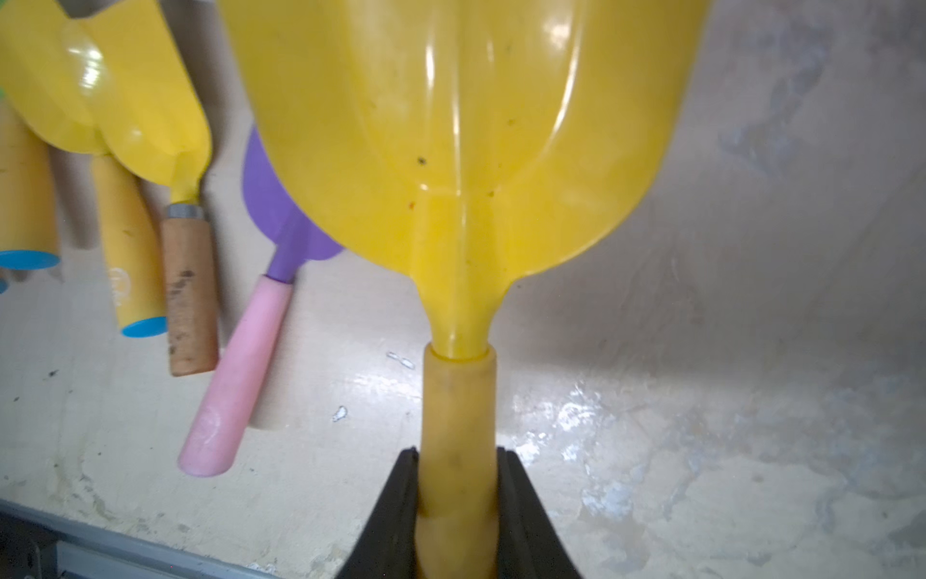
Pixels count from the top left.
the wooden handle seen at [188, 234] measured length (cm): 7.9
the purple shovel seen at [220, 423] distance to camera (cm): 16.9
